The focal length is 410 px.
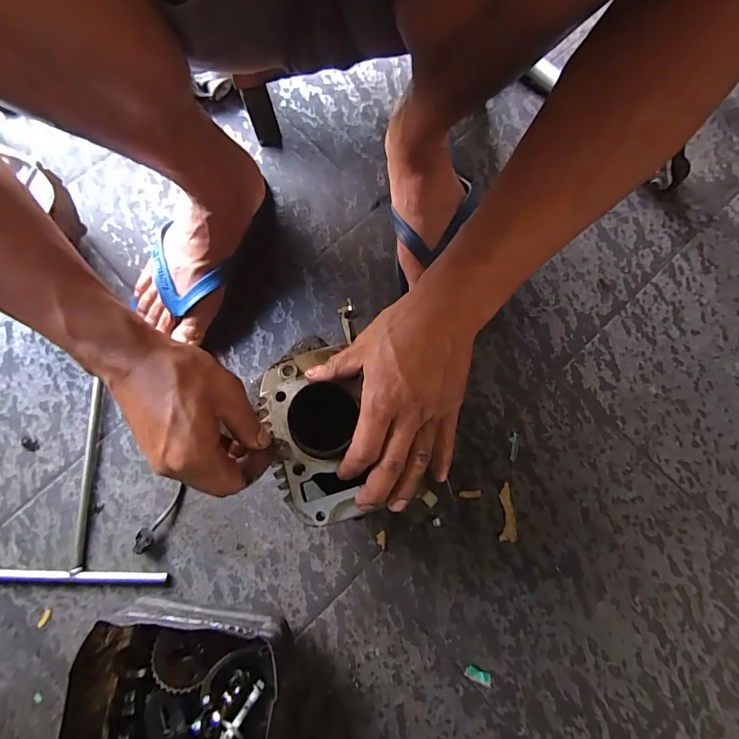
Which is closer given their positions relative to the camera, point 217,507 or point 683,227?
point 217,507

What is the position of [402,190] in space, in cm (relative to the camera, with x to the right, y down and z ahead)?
(3.7, -19.7, 44.6)

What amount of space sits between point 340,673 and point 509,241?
427 millimetres

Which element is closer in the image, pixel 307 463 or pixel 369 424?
pixel 369 424

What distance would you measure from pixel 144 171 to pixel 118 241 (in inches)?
3.94

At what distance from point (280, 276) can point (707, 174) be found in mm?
557

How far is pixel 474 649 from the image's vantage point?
0.406m

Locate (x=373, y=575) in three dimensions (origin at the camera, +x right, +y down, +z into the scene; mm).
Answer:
(4, 215, 423)

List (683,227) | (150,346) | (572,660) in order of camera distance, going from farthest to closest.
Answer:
1. (683,227)
2. (572,660)
3. (150,346)

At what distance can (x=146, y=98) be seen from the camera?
0.820ft

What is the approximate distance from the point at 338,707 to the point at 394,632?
0.087 meters

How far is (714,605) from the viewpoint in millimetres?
412

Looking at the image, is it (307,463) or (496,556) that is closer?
(307,463)

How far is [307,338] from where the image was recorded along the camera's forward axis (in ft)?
1.390

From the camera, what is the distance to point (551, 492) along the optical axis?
1.440ft

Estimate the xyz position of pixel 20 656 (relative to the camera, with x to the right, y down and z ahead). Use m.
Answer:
(-0.348, 0.286, 0.406)

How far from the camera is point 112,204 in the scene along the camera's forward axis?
1.680 ft

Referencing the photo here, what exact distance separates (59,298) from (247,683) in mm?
375

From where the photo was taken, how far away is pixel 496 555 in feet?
1.394

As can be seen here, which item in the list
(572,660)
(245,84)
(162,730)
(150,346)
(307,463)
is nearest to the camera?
(150,346)

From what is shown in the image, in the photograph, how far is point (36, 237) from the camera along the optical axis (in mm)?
241

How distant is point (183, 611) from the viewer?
37.8 centimetres

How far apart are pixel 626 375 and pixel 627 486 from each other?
0.404 feet
